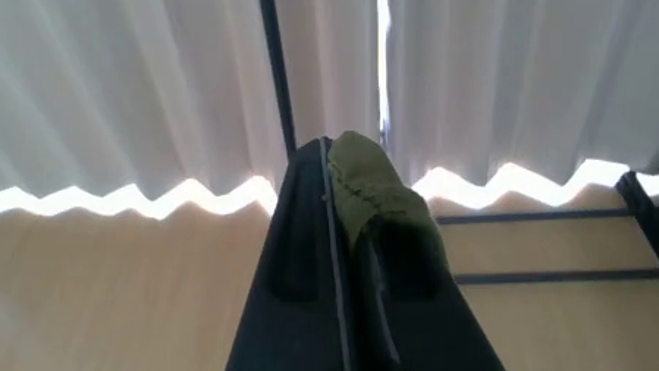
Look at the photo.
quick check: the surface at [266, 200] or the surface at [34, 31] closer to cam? the surface at [34, 31]
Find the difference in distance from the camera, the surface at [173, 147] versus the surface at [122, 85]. 15.8 cm
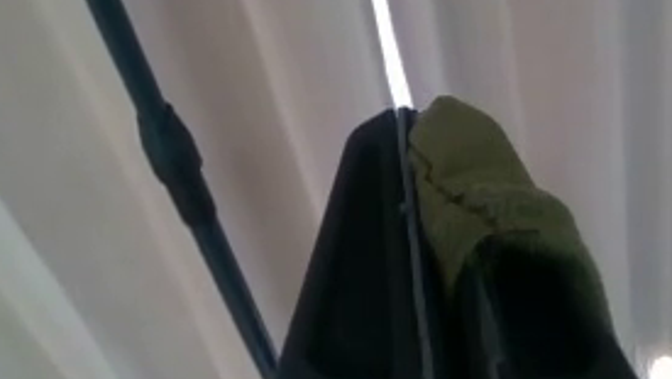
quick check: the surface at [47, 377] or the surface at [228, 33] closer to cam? the surface at [228, 33]
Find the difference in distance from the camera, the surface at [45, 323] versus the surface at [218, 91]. 21.9 cm
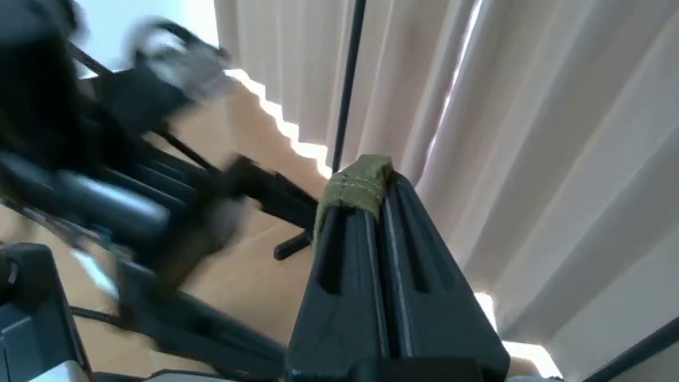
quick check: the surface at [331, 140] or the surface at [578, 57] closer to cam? the surface at [578, 57]
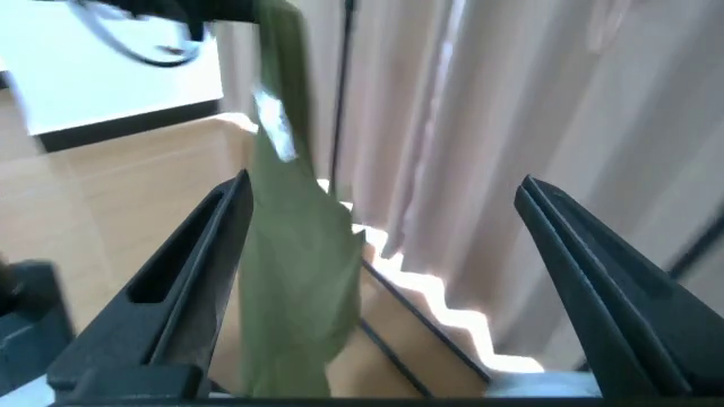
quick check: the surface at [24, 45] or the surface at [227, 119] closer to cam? the surface at [24, 45]
